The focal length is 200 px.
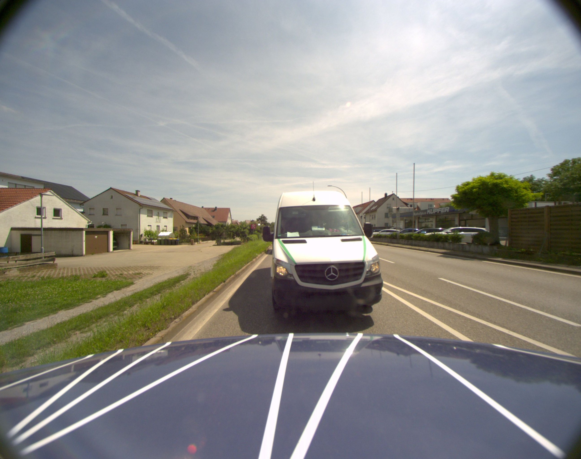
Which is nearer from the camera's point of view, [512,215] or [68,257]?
[512,215]

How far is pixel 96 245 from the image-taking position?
19787 millimetres

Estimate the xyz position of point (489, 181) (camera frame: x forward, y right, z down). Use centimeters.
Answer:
(1035, 1003, -254)

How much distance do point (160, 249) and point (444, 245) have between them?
30527 millimetres

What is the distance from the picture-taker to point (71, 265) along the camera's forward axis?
44.3ft

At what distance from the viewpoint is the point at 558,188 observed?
107ft

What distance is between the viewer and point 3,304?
5.61 meters

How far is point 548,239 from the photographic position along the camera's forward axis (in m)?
7.80

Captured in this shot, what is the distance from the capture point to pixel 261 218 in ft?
250

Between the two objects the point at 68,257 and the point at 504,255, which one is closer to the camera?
the point at 504,255

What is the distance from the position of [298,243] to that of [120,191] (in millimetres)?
42825

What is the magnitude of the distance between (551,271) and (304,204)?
863 centimetres

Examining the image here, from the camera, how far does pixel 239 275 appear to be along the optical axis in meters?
7.11

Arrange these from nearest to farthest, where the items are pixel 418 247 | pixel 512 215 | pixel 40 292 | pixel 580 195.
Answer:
pixel 40 292 → pixel 512 215 → pixel 418 247 → pixel 580 195

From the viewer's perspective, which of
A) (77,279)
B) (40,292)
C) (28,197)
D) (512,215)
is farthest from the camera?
(28,197)

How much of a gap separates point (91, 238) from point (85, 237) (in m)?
0.74

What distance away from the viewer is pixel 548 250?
780 centimetres

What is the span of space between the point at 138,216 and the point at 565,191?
69.5m

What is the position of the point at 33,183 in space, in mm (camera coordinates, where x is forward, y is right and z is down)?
(29068, -36792, -6843)

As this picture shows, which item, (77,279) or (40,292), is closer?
(40,292)

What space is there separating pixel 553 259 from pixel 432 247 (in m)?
7.10

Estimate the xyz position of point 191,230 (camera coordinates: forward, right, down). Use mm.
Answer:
(49289, -24163, -399)

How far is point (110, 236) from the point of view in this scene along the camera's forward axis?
2121cm
